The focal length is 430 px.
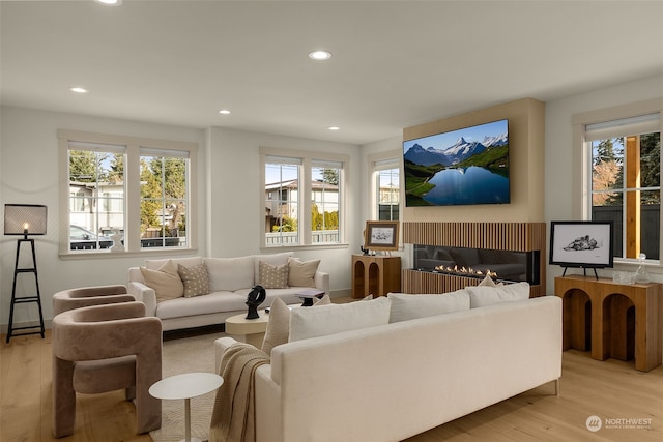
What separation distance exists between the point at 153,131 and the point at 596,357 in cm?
573

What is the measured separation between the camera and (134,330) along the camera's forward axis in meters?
2.59

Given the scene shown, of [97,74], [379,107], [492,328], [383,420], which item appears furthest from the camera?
[379,107]

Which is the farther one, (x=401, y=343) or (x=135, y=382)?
(x=135, y=382)

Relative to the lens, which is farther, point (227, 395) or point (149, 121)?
point (149, 121)

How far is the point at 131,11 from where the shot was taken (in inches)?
106

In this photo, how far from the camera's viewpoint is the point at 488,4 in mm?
2588

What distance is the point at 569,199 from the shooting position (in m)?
4.53

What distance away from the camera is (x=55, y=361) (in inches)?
102

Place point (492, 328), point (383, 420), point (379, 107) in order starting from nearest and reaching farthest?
1. point (383, 420)
2. point (492, 328)
3. point (379, 107)

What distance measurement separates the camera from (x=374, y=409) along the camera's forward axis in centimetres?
216

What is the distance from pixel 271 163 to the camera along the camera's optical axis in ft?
21.7

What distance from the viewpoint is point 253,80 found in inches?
158

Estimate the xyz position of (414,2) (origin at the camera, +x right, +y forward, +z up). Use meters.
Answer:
(0.50, 2.57, 1.31)

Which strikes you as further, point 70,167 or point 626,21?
point 70,167

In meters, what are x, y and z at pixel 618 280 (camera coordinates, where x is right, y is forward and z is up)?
(2.62, 3.91, -0.54)

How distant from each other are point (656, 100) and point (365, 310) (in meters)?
3.49

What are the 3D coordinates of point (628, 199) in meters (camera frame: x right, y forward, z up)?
(2.91, 4.21, 0.21)

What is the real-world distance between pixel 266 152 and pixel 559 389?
478 centimetres

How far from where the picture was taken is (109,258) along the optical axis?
546 cm

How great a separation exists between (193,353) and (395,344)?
264 cm

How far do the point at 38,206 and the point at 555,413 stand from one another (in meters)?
5.22

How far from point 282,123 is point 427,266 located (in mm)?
2811
